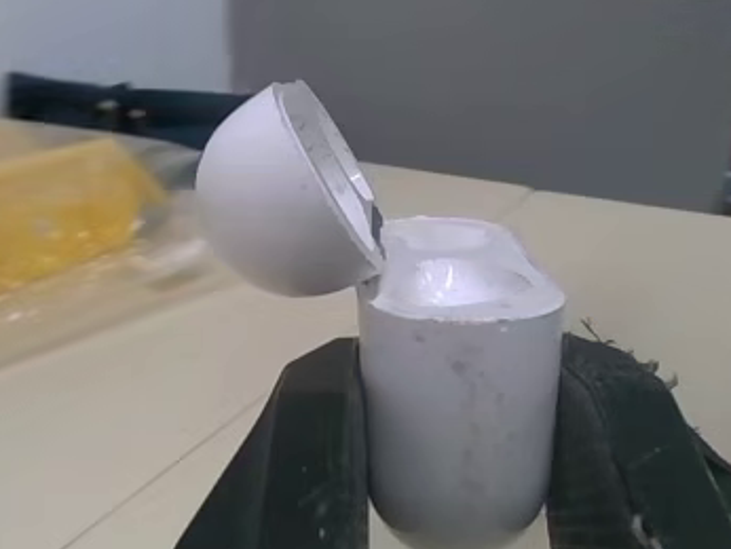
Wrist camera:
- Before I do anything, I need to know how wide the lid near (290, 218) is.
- 1.8 cm
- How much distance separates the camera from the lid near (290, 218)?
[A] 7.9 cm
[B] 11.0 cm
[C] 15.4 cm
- [A] 7.9 cm
